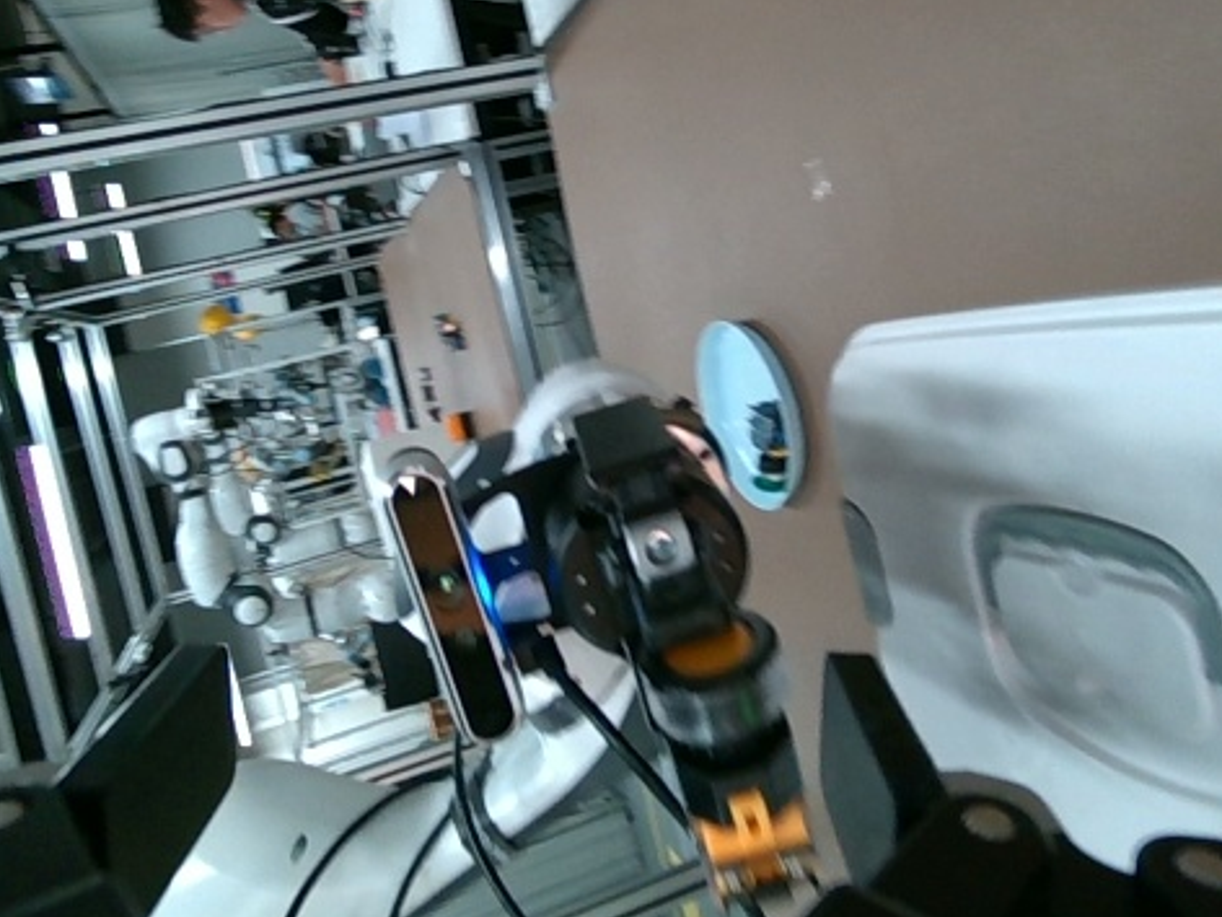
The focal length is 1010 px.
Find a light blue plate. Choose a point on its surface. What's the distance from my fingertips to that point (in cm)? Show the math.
Where the fingertips would meet: at (536, 674), depth: about 16.4 cm
Light blue plate: at (746, 397), depth: about 93.5 cm
Ahead = object depth - fingertip depth = 93.5 - 16.4 = 77.1 cm
Right of the fingertips: about 14.6 cm
Down from the fingertips: about 2.2 cm
Distance = sqrt(ahead^2 + right^2 + down^2) = sqrt(77.1^2 + 14.6^2 + 2.2^2) = 78.5 cm
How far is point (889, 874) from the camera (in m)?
0.097
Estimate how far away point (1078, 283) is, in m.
0.536
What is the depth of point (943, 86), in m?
0.608
